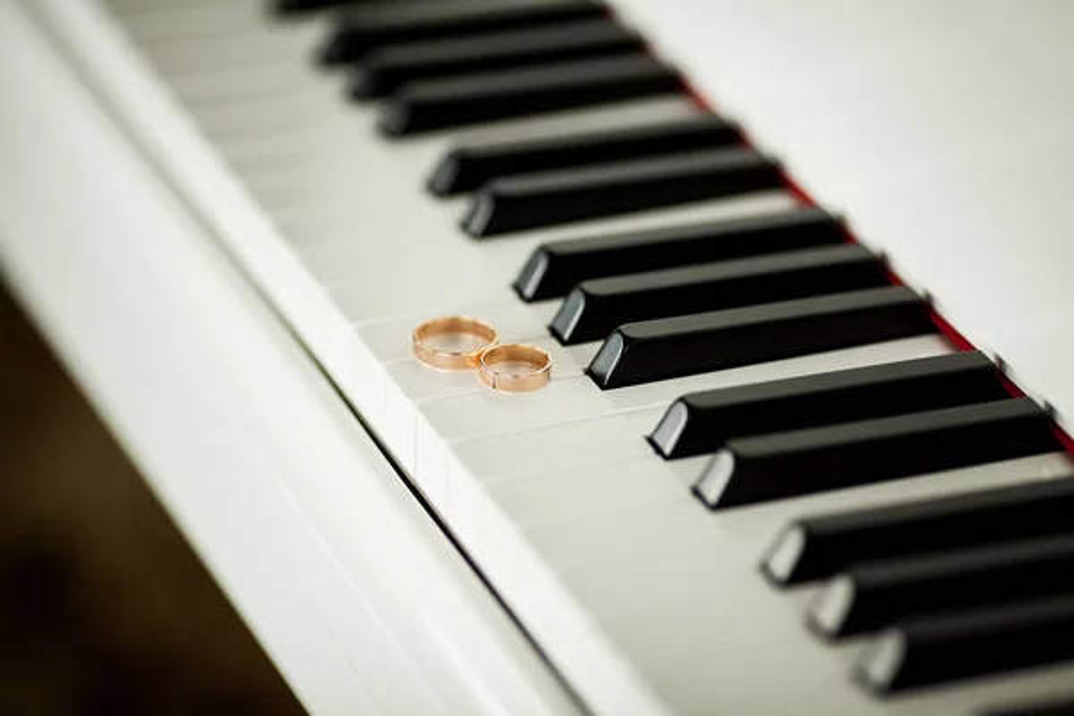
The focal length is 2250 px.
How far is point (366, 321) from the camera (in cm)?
62.6
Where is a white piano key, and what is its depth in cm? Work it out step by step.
Position in the image: (641, 396)
Endpoints: (423, 421), (949, 346)
Size in the image = sqrt((949 - 423)^2 + (421 - 346)^2) = 531 px
Real size ≈ 14.0 cm
Distance = focal length * real size / size in the image = 2250 * 14.0 / 531 = 59.3 cm
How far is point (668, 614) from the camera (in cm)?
52.2
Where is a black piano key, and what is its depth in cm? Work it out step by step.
Position in the image: (872, 451)
Endpoints: (697, 484), (1048, 423)
Size in the image = sqrt((1048 - 697)^2 + (484 - 423)^2) = 356 px
Real size ≈ 8.9 cm
Distance = focal length * real size / size in the image = 2250 * 8.9 / 356 = 56.2 cm
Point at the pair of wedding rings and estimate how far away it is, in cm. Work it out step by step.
Position in the image: (480, 353)
Endpoints: (414, 332), (550, 376)
Size in the image = sqrt((550 - 414)^2 + (376 - 332)^2) = 143 px
Real size ≈ 3.9 cm
Distance = focal length * real size / size in the image = 2250 * 3.9 / 143 = 61.4 cm
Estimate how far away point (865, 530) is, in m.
0.531
